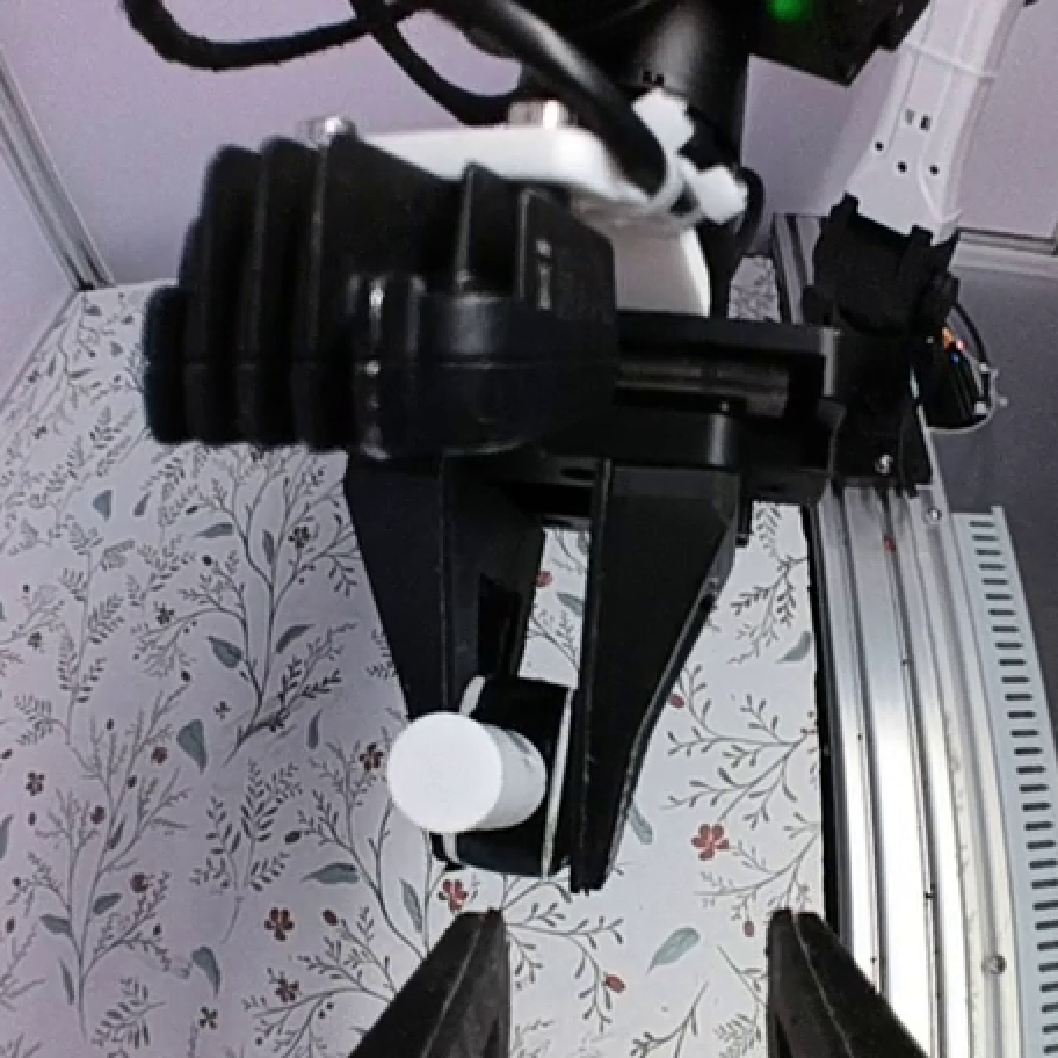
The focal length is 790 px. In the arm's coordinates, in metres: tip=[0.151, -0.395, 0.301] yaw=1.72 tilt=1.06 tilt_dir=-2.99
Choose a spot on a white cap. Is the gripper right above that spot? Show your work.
White cap: at (465, 776)
Going straight down, the gripper lands at: (641, 1011)
Gap right in the picture ≈ -0.021 m
Gap up in the picture ≈ 0.019 m
Picture right, in the arm's axes = (cos(yaw), sin(yaw)) = (cos(1.72), sin(1.72)) = (-0.149, 0.989)
Picture up, in the arm's axes = (-sin(yaw), cos(yaw)) = (-0.989, -0.149)
Move = gap right × picture right + gap up × picture up = -0.021 × (-0.149, 0.989) + 0.019 × (-0.989, -0.149) = (-0.016, -0.024) m
Target = tip + move = (0.151, -0.395) + (-0.016, -0.024) = (0.135, -0.419) m
Distance to move = √((-0.016)² + (-0.024)²) = 0.029 m
Lined up (within 0.02 m)? 0.029 ≥ 0.02, so no
